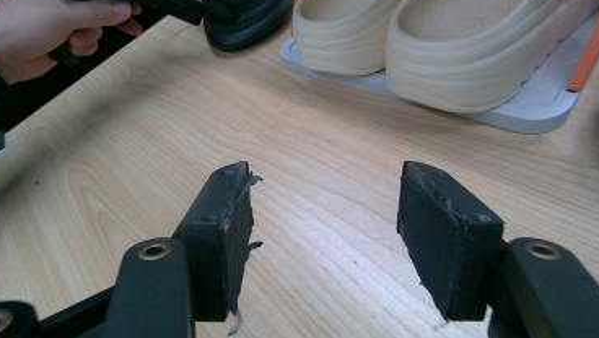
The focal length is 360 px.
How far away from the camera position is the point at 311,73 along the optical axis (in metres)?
0.320

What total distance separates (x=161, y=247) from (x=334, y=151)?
19.7 cm

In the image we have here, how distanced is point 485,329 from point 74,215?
1.039 feet

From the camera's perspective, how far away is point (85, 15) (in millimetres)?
311

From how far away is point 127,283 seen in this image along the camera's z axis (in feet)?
0.196

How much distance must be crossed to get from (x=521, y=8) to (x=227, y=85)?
9.95 inches

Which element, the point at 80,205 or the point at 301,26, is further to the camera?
the point at 80,205

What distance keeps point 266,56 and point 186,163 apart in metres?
0.144

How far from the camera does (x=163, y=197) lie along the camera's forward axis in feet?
0.926

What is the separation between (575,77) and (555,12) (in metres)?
0.040

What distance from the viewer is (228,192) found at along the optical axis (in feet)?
0.277

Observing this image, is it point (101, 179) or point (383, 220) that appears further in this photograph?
point (101, 179)

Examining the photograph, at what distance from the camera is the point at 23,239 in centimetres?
30.4

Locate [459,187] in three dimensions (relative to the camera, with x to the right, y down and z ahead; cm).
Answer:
(3.8, 0.4, 8.5)

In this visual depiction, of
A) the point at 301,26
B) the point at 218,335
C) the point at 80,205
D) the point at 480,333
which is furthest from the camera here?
the point at 80,205

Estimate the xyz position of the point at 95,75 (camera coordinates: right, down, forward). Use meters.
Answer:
(-0.272, -0.125, 0.466)

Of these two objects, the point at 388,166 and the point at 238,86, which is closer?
the point at 388,166

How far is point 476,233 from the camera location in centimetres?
7.1

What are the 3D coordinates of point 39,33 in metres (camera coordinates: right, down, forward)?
(-0.226, -0.119, 0.305)

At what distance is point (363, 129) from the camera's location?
0.263 m

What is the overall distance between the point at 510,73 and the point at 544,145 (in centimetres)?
4.8

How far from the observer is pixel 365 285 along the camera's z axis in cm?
19.2

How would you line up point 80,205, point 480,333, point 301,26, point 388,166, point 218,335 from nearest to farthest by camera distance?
1. point 480,333
2. point 218,335
3. point 388,166
4. point 301,26
5. point 80,205
